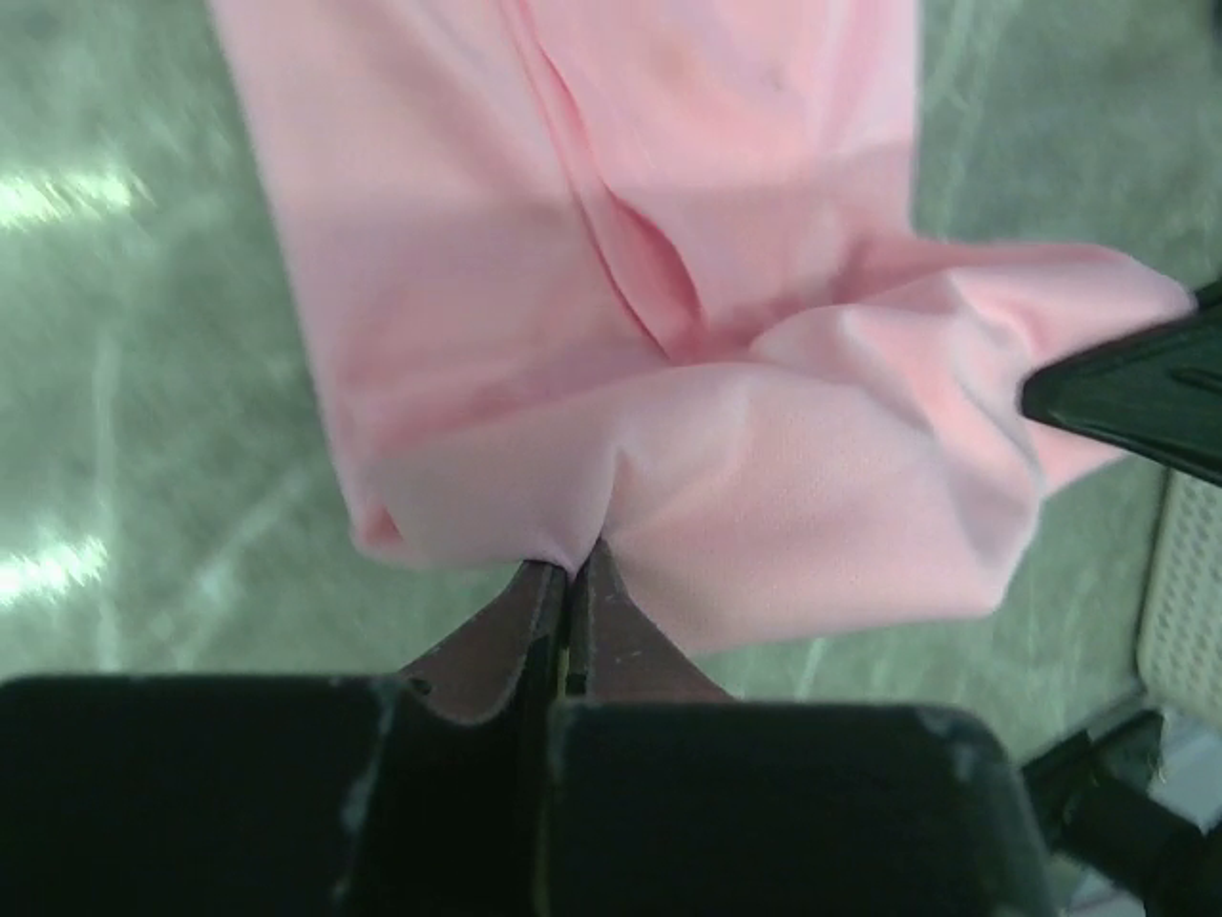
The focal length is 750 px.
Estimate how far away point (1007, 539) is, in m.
0.198
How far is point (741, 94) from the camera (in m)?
0.258
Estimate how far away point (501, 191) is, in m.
0.233
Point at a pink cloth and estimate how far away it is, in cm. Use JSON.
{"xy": [621, 295], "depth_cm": 25.9}
